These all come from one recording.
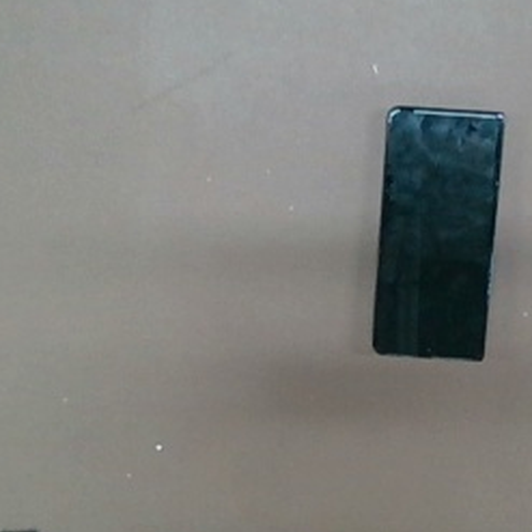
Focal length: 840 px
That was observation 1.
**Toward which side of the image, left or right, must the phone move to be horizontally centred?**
left

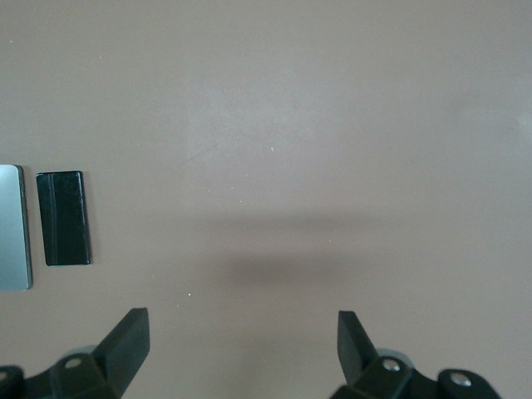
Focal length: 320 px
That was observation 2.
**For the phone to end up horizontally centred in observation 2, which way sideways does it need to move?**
right

